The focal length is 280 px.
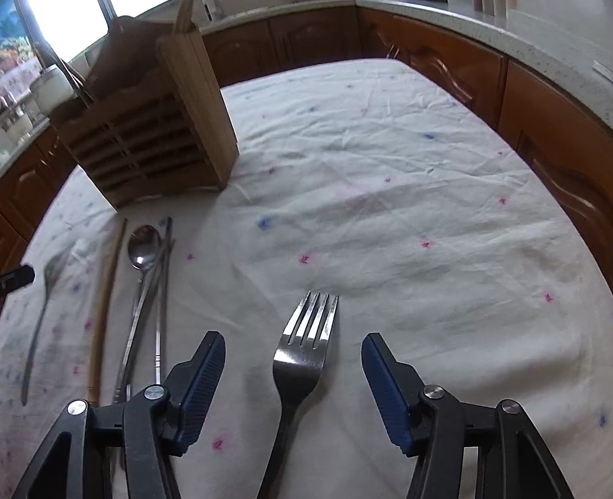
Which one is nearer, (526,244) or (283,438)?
(283,438)

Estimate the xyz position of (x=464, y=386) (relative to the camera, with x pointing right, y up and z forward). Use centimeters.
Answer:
(7.4, -6.1, 10.4)

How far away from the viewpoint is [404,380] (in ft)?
0.26

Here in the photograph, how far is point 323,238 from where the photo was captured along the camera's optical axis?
0.559 feet

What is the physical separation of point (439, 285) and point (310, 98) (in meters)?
0.26

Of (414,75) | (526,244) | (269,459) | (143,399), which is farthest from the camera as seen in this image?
(414,75)

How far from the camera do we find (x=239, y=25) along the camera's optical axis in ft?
2.79

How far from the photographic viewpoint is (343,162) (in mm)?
212

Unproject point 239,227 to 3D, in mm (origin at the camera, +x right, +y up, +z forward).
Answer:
(-45, 15, 189)

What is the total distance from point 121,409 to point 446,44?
567mm

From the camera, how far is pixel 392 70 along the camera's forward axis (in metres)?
0.34

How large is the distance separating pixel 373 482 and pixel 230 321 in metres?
0.11

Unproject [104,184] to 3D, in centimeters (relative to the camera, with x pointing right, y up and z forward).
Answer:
(-19.1, 6.5, 21.3)

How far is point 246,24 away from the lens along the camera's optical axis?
851mm

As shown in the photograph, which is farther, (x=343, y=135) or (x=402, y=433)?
(x=343, y=135)

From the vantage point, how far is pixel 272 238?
178mm

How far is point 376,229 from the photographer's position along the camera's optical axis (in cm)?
16.8

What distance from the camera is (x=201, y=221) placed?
0.20m

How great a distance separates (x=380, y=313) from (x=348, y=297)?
19 mm

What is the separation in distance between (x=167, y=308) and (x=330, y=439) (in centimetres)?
12.3

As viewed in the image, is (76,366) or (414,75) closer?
(76,366)

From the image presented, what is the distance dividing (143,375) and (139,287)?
0.07 meters

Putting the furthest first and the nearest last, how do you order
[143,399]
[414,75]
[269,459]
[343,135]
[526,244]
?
[414,75] > [343,135] > [526,244] > [269,459] > [143,399]
